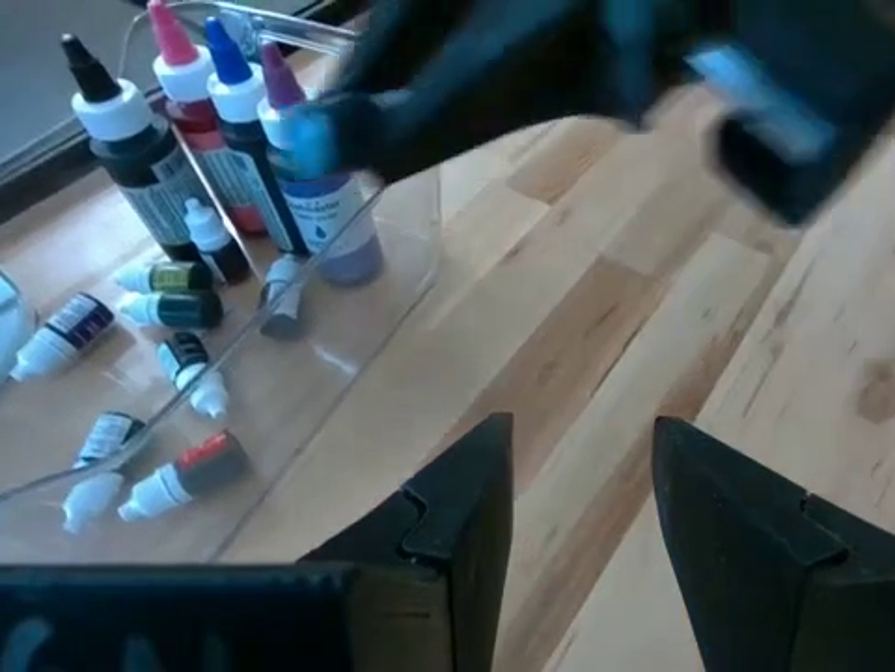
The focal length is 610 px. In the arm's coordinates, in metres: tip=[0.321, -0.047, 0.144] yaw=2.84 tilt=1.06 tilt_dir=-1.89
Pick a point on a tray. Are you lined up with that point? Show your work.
Tray: pixel (219, 150)
Going straight down, the gripper lands at: (551, 654)
Error right in the image ≈ -0.165 m
Error up in the image ≈ 0.205 m
Image right, in the arm's axes = (cos(yaw), sin(yaw)) = (cos(2.84), sin(2.84)) = (-0.955, 0.297)
Image up, in the arm's axes = (-sin(yaw), cos(yaw)) = (-0.297, -0.955)
Move = error right · image right + error up · image up = -0.165 · (-0.955, 0.297) + 0.205 · (-0.297, -0.955) = (0.097, -0.245) m
Target = tip + move = (0.321, -0.047) + (0.097, -0.245) = (0.418, -0.292) m
Distance to move = √(0.097² + (-0.245)²) = 0.264 m
Lined up (within 0.02 m)? 0.264 ≥ 0.02, so no
